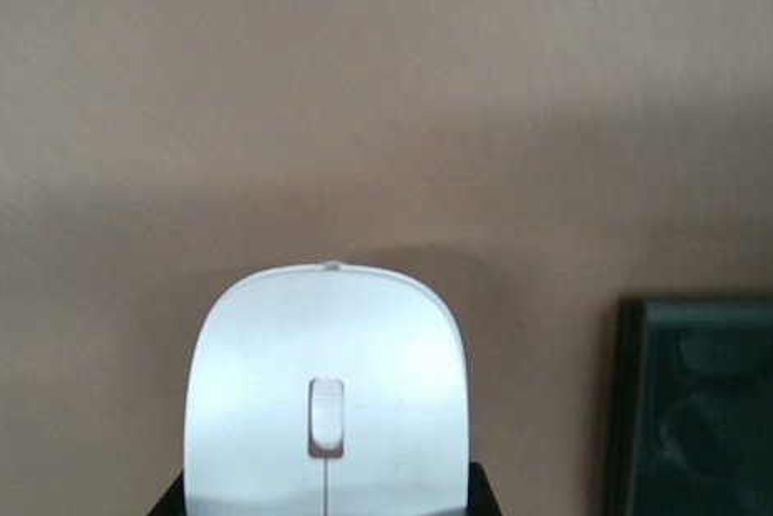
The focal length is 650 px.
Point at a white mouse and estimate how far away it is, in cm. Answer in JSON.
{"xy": [325, 430], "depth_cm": 12.1}
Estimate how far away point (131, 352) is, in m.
0.172
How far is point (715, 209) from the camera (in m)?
0.166
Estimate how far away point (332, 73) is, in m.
0.158
